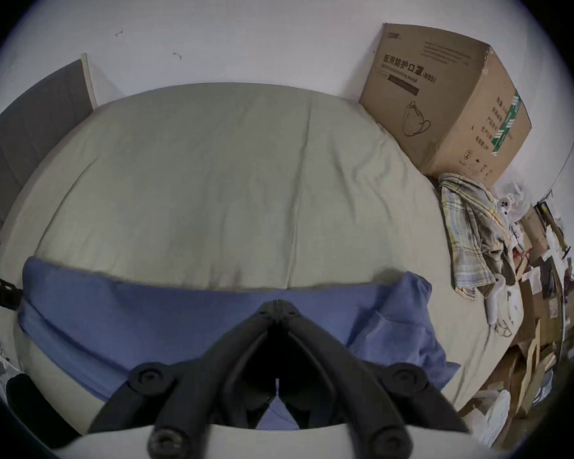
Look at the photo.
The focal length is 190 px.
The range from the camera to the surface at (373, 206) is 12.4 inches.
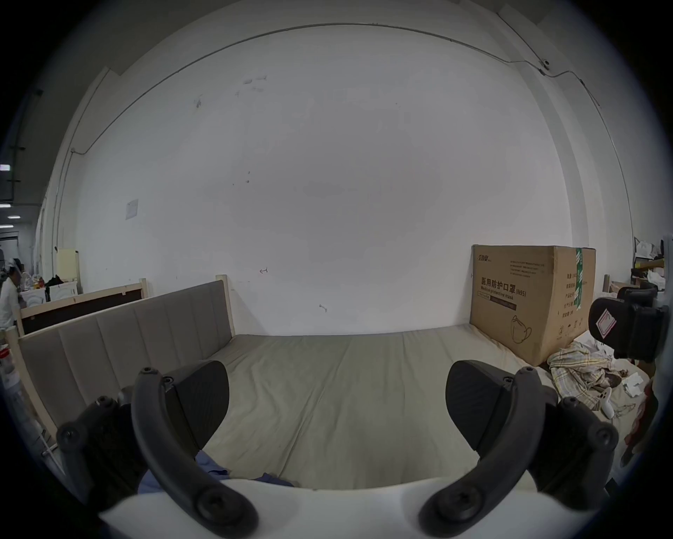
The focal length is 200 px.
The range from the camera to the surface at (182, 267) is 44.4 inches.
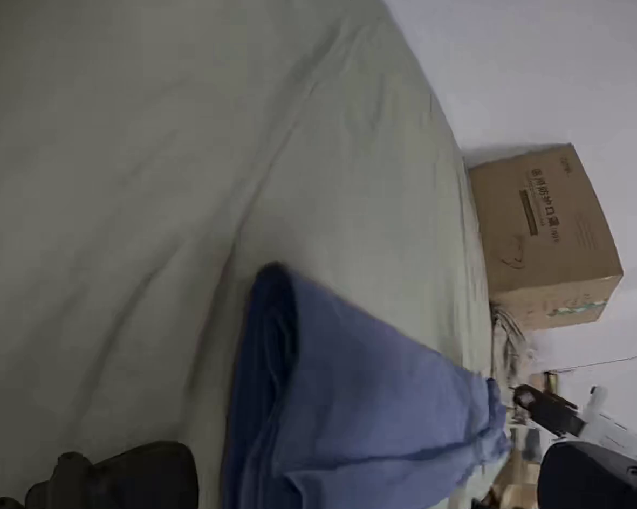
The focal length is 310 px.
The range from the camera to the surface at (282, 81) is 7.5 inches.
